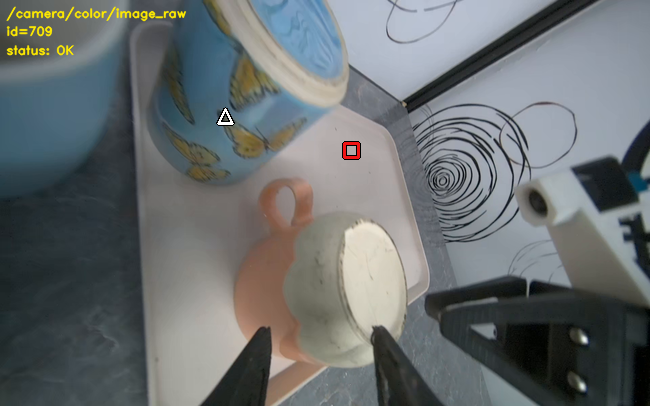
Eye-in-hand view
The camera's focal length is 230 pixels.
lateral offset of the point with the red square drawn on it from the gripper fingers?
4.6cm right
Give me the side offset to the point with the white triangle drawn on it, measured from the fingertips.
4.7cm left
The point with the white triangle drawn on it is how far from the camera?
11.3cm
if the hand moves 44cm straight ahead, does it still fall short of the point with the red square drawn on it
no
